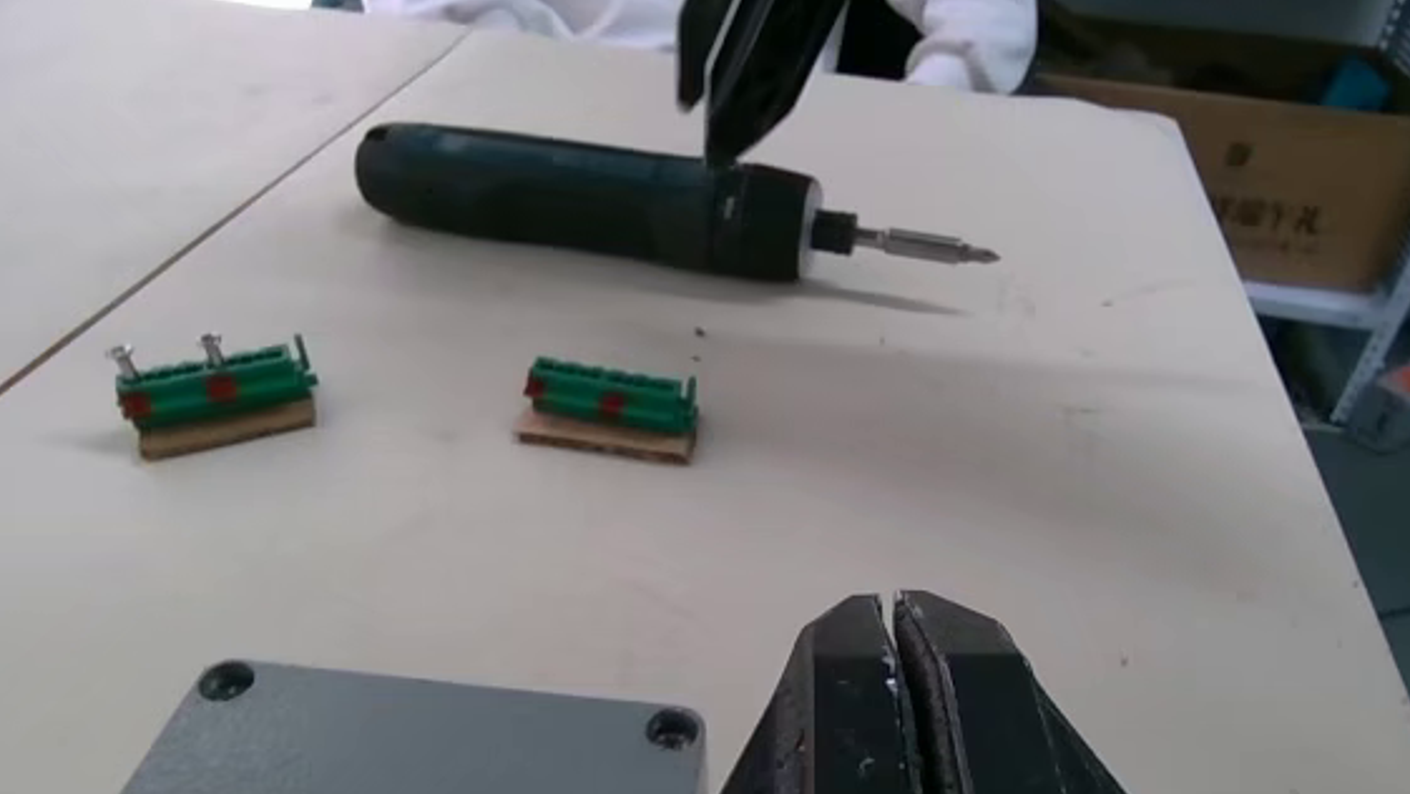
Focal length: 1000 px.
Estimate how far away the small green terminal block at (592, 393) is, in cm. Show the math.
Real size: about 4.9 cm
Edge pixels: (526, 385), (698, 408)
Size in pixels = sqrt((698 - 526)^2 + (408 - 385)^2) = 174 px
Depth = focal length * real size / size in pixels = 1000 * 4.9 / 174 = 28.2 cm
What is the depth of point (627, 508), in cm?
26.7
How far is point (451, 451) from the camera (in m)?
0.277
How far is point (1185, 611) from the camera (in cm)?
25.8
